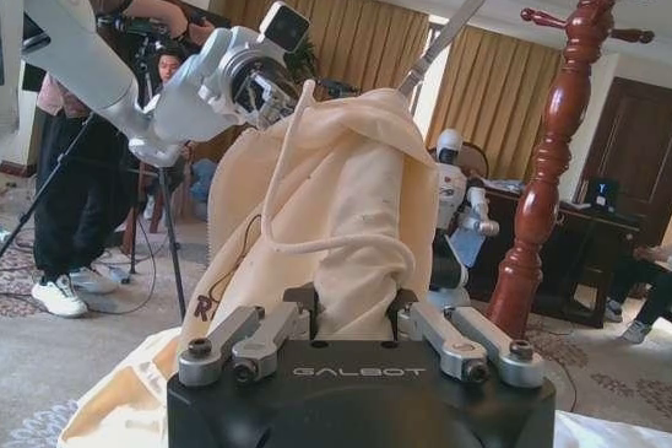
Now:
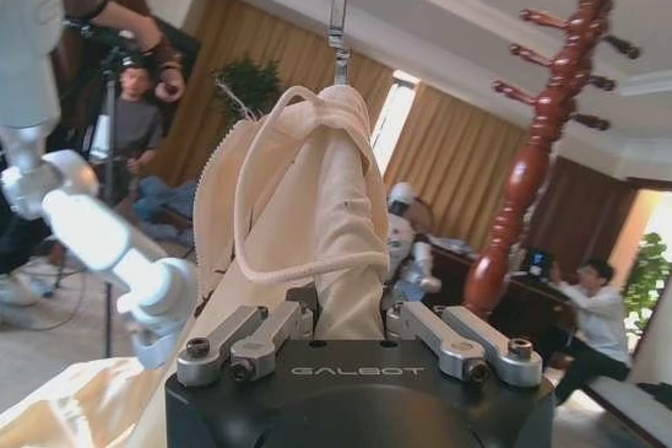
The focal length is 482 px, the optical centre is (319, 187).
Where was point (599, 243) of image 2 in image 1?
[670, 163]
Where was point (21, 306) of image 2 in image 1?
[104, 293]
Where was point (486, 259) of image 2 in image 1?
[531, 194]
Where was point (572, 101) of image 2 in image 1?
[606, 17]
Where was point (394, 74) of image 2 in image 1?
[428, 19]
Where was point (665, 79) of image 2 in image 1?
out of view
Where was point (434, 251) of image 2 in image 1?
[489, 194]
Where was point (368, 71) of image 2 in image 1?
[401, 21]
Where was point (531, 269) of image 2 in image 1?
[597, 199]
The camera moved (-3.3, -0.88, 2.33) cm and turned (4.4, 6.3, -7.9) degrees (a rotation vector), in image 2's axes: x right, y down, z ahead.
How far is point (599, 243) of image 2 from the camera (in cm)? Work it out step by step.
Match in image 1: (670, 163)
Lens distortion: small
Corrected for the turn = (670, 163) rotated by (-4.4, -6.3, 7.9) degrees = (593, 242)
Parallax in x = 593 - 599 = -6 px, too small to triangulate
Depth by eye: about 488.5 cm
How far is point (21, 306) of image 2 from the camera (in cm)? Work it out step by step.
Match in image 1: (104, 293)
Lens distortion: small
Corrected for the turn = (104, 293) rotated by (-4.4, -6.3, 7.9) degrees = (16, 303)
Parallax in x = 16 - 21 = -5 px, too small to triangulate
Depth by eye: about 201.4 cm
